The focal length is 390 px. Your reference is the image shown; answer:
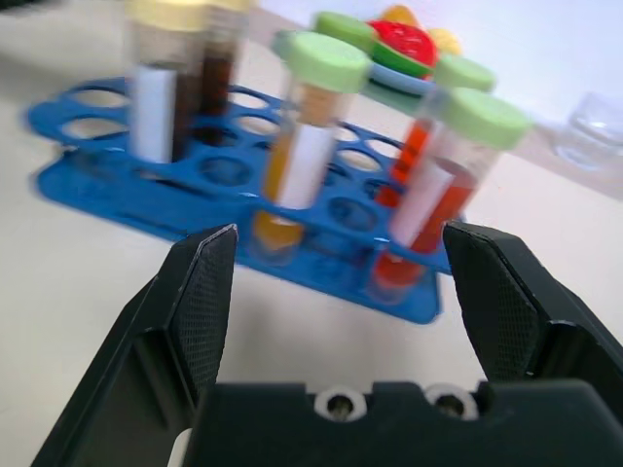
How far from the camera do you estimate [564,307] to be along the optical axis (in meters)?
0.063

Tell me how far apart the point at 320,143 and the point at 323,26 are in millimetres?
75

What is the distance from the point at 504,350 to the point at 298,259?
0.503 ft

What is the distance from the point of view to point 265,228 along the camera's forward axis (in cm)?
20.0

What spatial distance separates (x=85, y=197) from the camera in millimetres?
211

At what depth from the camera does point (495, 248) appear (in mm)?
78

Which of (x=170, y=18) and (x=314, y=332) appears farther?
(x=314, y=332)

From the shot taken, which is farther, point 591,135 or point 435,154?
point 591,135

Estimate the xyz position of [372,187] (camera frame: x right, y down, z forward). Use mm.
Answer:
(40, -29, 241)

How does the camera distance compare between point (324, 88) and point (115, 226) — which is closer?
point (324, 88)

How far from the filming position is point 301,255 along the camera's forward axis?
22.1cm

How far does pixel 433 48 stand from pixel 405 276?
1.536 feet

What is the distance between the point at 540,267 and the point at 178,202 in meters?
0.166

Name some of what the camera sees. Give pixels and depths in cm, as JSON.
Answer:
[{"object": "rack", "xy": [58, 117], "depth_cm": 19.2}]

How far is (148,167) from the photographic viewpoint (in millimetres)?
183

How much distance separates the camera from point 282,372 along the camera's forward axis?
172mm

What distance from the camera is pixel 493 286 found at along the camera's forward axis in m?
0.077

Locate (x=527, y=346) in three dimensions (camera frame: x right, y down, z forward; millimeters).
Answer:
(37, 20, 66)
